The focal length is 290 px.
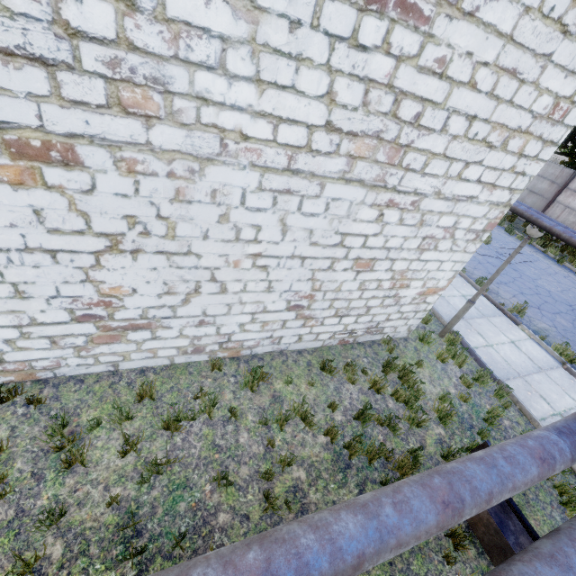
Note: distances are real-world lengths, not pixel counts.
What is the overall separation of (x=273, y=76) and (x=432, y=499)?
4.86 metres

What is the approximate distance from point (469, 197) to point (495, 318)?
6.37 m

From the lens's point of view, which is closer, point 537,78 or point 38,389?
point 537,78

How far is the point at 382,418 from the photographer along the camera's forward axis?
5.24 meters

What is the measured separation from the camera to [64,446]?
3.81 meters

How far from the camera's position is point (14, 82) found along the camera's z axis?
2264mm

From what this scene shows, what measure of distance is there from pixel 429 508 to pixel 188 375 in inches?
155

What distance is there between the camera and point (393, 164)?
12.6ft

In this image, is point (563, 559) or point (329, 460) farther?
point (329, 460)

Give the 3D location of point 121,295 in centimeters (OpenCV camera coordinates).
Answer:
(-224, 10, 389)

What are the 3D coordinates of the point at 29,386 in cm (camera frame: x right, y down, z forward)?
(-388, 148, 432)

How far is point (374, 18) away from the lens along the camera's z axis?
272cm

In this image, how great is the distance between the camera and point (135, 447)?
407cm

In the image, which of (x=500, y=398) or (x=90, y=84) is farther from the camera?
(x=500, y=398)

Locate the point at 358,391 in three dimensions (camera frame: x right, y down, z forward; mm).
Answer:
(1414, 2081, 5766)

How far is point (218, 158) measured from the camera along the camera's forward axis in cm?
311

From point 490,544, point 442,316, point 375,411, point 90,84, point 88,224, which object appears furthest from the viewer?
point 442,316

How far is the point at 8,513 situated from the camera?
328cm

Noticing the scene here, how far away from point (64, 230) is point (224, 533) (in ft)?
13.4

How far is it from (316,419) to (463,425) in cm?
316

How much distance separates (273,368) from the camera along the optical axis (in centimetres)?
567

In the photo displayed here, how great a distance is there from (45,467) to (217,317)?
112 inches

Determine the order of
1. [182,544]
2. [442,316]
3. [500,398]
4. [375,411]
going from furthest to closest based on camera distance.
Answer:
[442,316] > [500,398] > [375,411] > [182,544]
